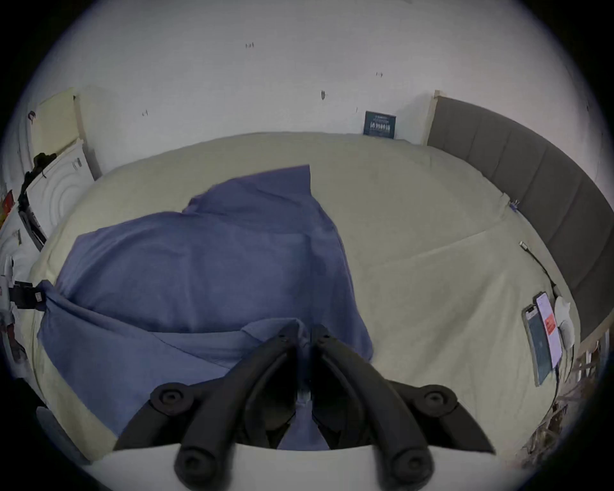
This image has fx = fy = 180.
(1) How far does the surface at (164, 161) lie from the point of view of this shot?
Solution: Maybe 52.8 centimeters.
(2) If you measured from the camera, would the surface at (308, 94) or the surface at (188, 341) be closer?
Solution: The surface at (188, 341), by the look of it.
(3) Do you think the surface at (243, 119) or the surface at (414, 270) is closer to the camera?
Solution: Looks like the surface at (414, 270).
(4) How far is the surface at (235, 92) from where the picture was taken?
Solution: Estimated at 60.4 centimeters.
(5) Estimate depth: the surface at (373, 254).
Solution: Maybe 20.9 centimeters.
(6) Please give distance of the surface at (414, 270) from the surface at (164, 161).
Solution: Just about 85.6 centimeters.
